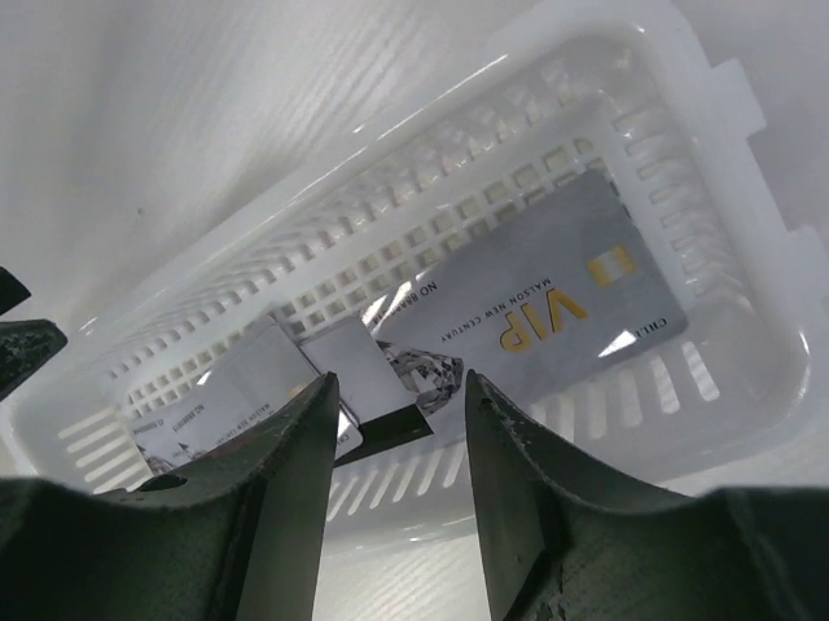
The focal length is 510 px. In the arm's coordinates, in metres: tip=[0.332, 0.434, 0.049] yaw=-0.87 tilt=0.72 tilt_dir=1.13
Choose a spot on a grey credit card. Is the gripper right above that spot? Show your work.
Grey credit card: at (560, 296)
Where the gripper would land: (422, 363)
Gap right in the picture: about 0.043 m
Gap up in the picture: about 0.026 m
Picture right, in the arm's axes = (cos(yaw), sin(yaw)) = (cos(-0.87), sin(-0.87)) = (0.645, -0.764)
Picture up, in the arm's axes = (-sin(yaw), cos(yaw)) = (0.764, 0.645)
Move = gap right * picture right + gap up * picture up = 0.043 * (0.645, -0.764) + 0.026 * (0.764, 0.645) = (0.048, -0.016) m
Goal = tip + move = (0.332, 0.434) + (0.048, -0.016) = (0.380, 0.418) m
Distance to move = sqrt(0.048^2 + (-0.016)^2) = 0.051 m
Lined up (within 0.02 m)? 0.051 >= 0.02, so no
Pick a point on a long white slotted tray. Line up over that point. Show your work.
Long white slotted tray: at (602, 84)
Where the gripper would land: (422, 363)
Gap right in the picture: about 0.049 m
Gap up in the picture: about 0.083 m
Picture right, in the arm's axes = (cos(yaw), sin(yaw)) = (cos(-0.87), sin(-0.87)) = (0.645, -0.764)
Picture up, in the arm's axes = (-sin(yaw), cos(yaw)) = (0.764, 0.645)
Move = gap right * picture right + gap up * picture up = 0.049 * (0.645, -0.764) + 0.083 * (0.764, 0.645) = (0.095, 0.016) m
Goal = tip + move = (0.332, 0.434) + (0.095, 0.016) = (0.427, 0.450) m
Distance to move = sqrt(0.095^2 + 0.016^2) = 0.096 m
Lined up before moving (within 0.02 m)? 0.096 >= 0.02, so no
